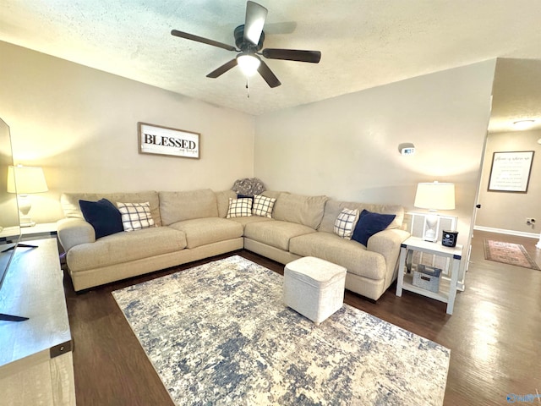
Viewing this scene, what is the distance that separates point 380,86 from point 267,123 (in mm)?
2109

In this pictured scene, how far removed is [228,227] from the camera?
317 centimetres

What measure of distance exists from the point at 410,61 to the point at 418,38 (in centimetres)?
40

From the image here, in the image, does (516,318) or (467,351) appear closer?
(467,351)

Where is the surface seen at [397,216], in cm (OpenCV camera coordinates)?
(152, 16, 259)

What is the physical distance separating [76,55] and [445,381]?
4341 mm

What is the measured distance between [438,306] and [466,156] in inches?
63.3

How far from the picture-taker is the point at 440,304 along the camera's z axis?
7.18 feet

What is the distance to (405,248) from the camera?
2279 mm

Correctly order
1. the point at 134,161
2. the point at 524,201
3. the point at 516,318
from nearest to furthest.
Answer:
the point at 516,318 → the point at 134,161 → the point at 524,201

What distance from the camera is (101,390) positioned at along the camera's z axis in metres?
1.21

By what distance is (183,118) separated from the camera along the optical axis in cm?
352

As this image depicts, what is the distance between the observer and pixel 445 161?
2.45m

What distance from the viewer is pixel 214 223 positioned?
3152mm

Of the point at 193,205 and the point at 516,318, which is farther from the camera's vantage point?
the point at 193,205

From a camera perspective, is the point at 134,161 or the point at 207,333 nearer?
the point at 207,333

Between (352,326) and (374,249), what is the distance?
0.78 meters

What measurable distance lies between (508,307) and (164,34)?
4.20 m

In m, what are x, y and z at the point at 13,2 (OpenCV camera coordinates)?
(-1.91, -1.49, 1.61)

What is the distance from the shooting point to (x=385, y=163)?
9.51 feet

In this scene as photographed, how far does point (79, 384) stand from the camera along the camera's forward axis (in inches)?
48.7

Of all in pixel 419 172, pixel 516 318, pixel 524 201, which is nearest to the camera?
pixel 516 318

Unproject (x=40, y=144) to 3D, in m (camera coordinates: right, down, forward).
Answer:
(-2.61, -0.67, 2.46)
